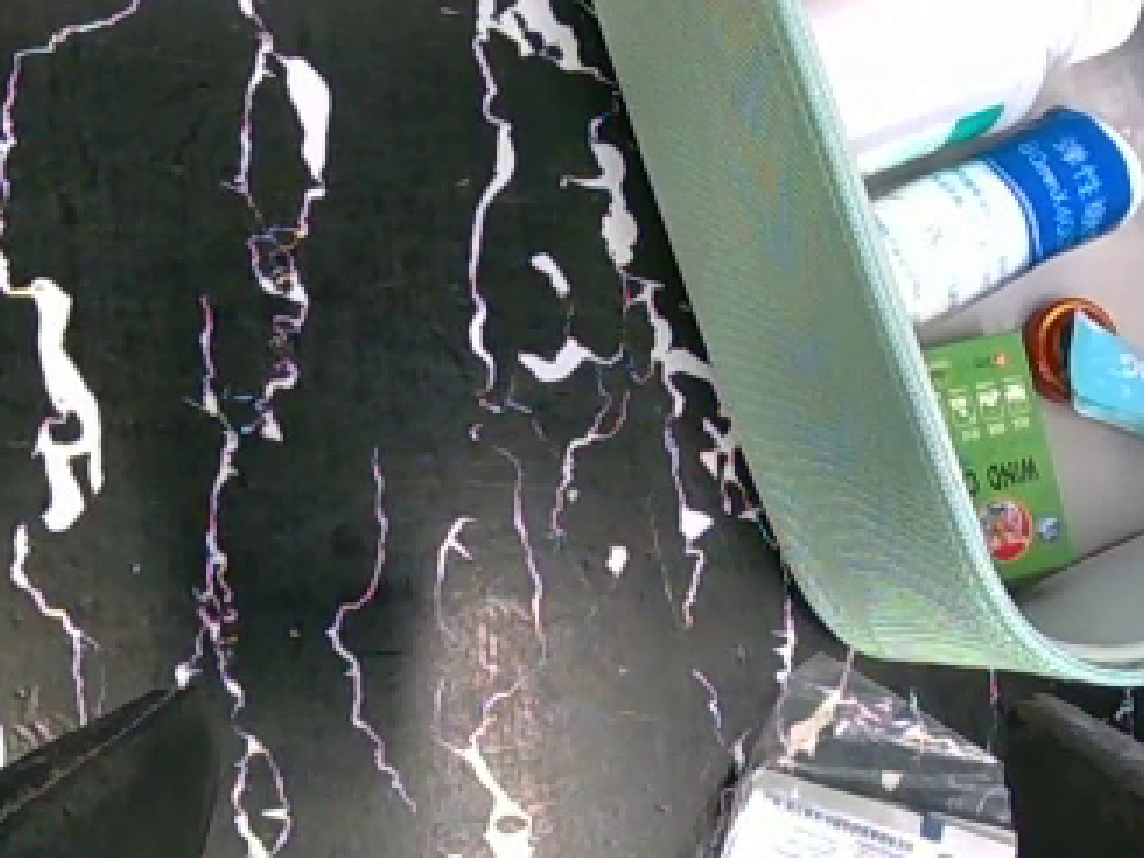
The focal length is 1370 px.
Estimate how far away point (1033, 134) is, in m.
0.316
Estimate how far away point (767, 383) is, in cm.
30.0
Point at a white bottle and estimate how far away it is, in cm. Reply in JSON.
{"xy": [942, 40], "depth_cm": 29.2}
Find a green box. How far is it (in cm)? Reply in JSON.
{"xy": [981, 376], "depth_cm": 32.1}
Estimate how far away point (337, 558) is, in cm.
30.3
